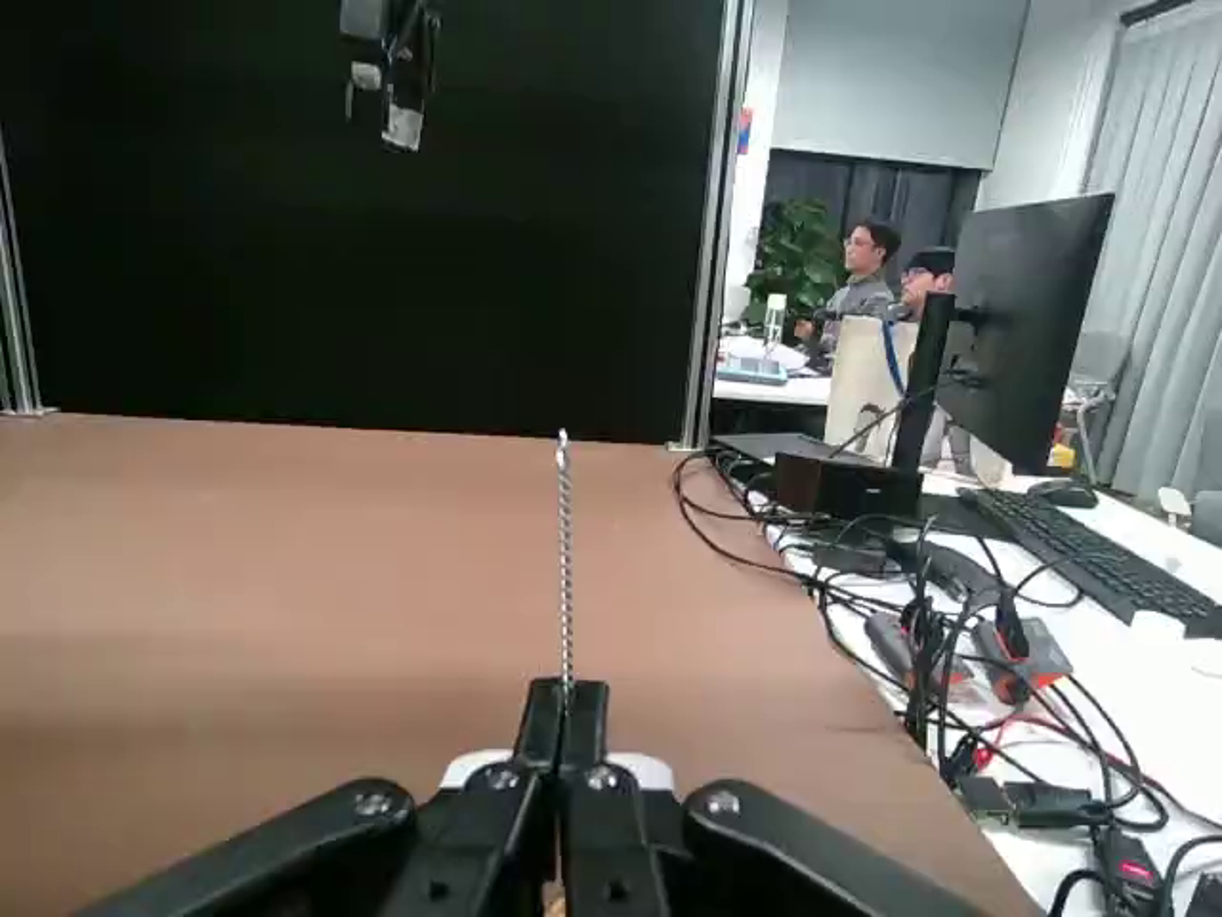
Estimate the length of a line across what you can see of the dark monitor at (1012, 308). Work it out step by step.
Actual size ≈ 31.0 cm
Endpoints: (979, 440), (1040, 203)
Size in pixels = √((1040 - 979)² + (440 - 203)²) = 245 px
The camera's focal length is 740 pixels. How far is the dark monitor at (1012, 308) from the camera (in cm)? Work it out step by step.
Distance = focal length × actual size / size in pixels = 740 × 31.0 / 245 = 93.6 cm
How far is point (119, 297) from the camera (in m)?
1.20
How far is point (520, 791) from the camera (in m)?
0.11
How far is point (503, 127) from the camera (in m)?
1.18
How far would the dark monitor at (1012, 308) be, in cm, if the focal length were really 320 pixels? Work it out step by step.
Distance = focal length × actual size / size in pixels = 320 × 31.0 / 245 = 40.5 cm
